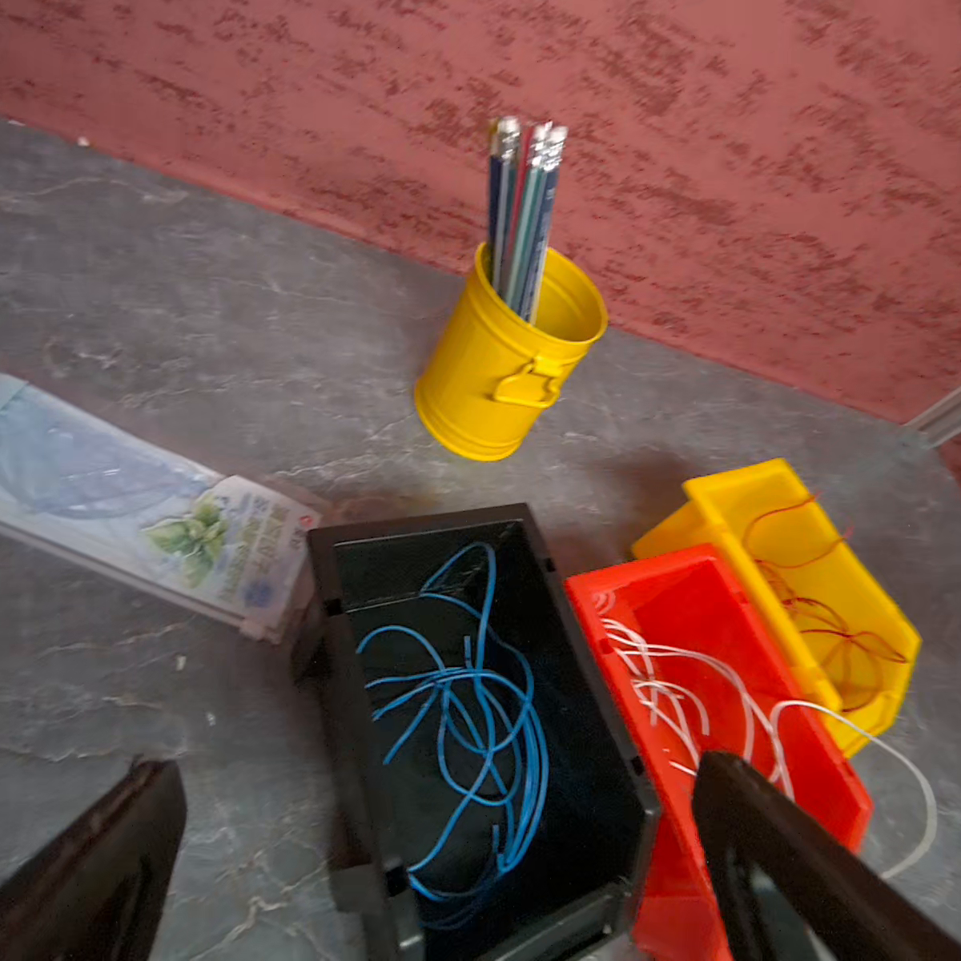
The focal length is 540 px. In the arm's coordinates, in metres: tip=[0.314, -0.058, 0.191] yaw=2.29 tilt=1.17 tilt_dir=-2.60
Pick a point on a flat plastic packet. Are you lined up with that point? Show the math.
Flat plastic packet: at (92, 491)
Where the gripper would land, going straight down: (279, 868)
Gap right in the picture ≈ -0.123 m
Gap up in the picture ≈ 0.150 m
Picture right, in the arm's axes = (cos(yaw), sin(yaw)) = (cos(2.29), sin(2.29)) = (-0.659, 0.752)
Picture up, in the arm's axes = (-sin(yaw), cos(yaw)) = (-0.752, -0.659)
Move = gap right × picture right + gap up × picture up = -0.123 × (-0.659, 0.752) + 0.150 × (-0.752, -0.659) = (-0.032, -0.191) m
New position = tip + move = (0.314, -0.058) + (-0.032, -0.191) = (0.282, -0.249) m
Distance to move = √((-0.032)² + (-0.191)²) = 0.194 m
Lined up (within 0.02 m)? 0.194 ≥ 0.02, so no
